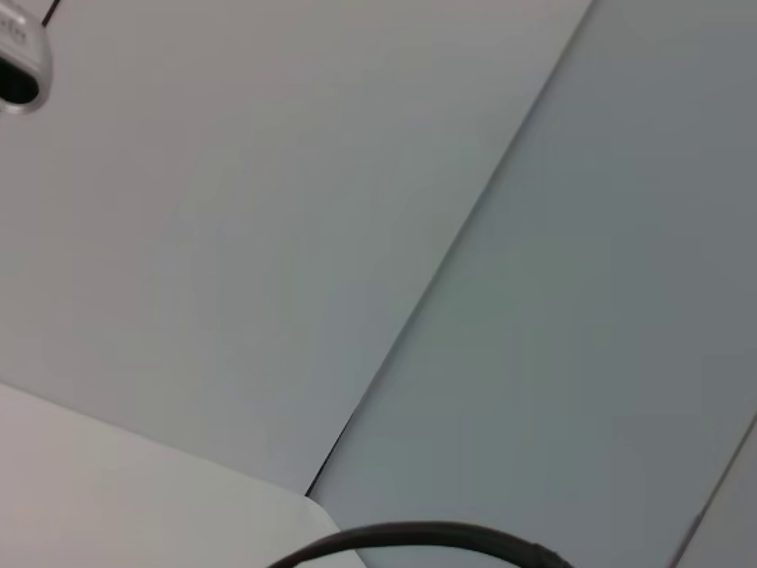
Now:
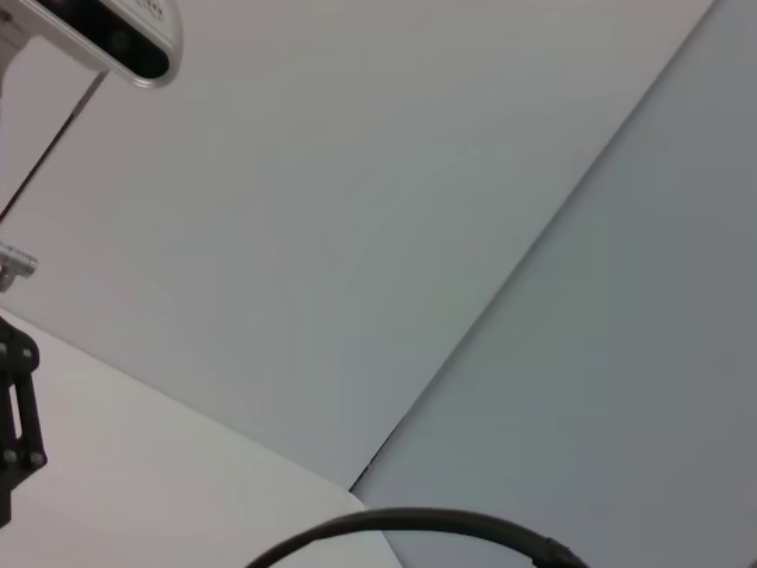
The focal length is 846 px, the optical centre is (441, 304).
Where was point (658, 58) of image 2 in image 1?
[562, 34]
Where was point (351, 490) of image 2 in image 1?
[307, 494]
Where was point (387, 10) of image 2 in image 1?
[286, 11]
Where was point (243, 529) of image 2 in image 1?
[196, 548]
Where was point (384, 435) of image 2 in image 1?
[335, 436]
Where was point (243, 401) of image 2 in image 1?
[187, 420]
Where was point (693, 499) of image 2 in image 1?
[635, 463]
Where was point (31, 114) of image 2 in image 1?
out of view
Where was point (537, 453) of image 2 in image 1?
[485, 436]
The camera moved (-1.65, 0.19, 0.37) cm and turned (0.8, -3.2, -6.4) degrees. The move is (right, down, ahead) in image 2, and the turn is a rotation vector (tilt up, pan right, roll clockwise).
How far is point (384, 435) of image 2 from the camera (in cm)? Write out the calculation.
In image 1: (335, 436)
Lens distortion: small
Corrected for the turn = (335, 436) rotated by (-0.8, 3.2, 6.4) degrees = (368, 437)
Disparity in x = 368 - 384 = -16 px
Pixels from centre = 368 - 441 = -73 px
Depth = (focal length * move right - pixels from centre * move ahead) / disparity = (846 * (-1.65) - (-73) * 0.37) / (-16) = (-1395.9 - (-27.01)) / (-16) = -1368.89 / (-16) = 85.6 cm
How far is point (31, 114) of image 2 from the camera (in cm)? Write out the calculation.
In image 1: out of view, so can't triangulate
Depth: about 64.3 cm
